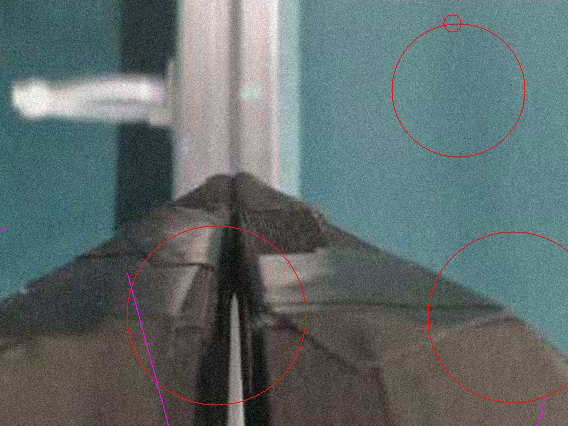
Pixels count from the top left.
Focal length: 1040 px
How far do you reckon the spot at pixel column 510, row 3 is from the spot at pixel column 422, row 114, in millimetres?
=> around 51 mm
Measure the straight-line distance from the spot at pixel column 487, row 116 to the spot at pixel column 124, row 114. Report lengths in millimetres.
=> around 122 mm
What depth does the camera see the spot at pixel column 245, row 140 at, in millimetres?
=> around 290 mm
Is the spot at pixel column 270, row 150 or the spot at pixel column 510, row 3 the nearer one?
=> the spot at pixel column 270, row 150
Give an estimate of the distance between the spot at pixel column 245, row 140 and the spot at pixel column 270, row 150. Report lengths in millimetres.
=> around 8 mm
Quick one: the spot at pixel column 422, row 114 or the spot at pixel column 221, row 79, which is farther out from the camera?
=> the spot at pixel column 422, row 114
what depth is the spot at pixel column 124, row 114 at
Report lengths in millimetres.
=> around 317 mm
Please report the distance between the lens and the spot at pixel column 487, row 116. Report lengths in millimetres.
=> around 350 mm
